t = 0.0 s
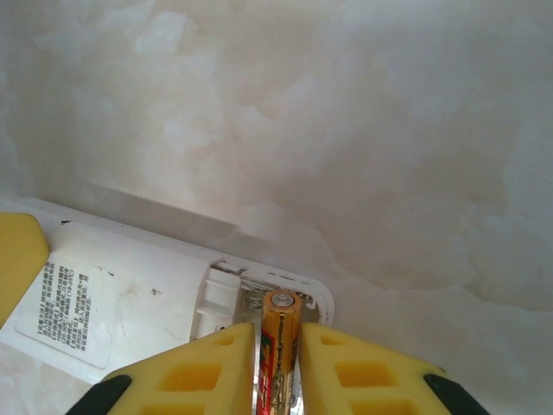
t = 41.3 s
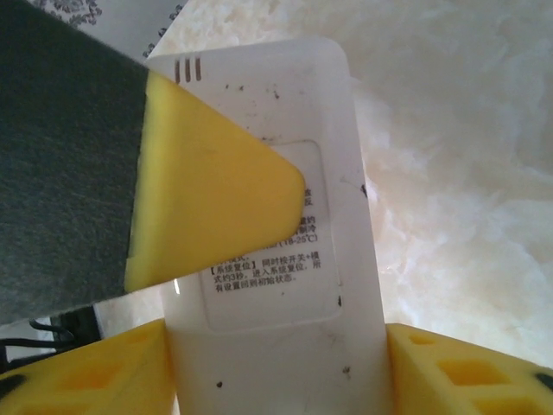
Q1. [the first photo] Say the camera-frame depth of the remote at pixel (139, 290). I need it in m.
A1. Its depth is about 0.101 m.

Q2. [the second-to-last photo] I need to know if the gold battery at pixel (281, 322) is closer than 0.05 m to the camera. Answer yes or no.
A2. no

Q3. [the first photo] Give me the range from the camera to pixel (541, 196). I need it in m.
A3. Around 0.082 m.

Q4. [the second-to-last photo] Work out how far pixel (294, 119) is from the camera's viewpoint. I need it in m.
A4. Around 0.101 m.

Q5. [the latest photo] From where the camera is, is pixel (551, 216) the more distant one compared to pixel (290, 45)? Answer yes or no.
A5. yes

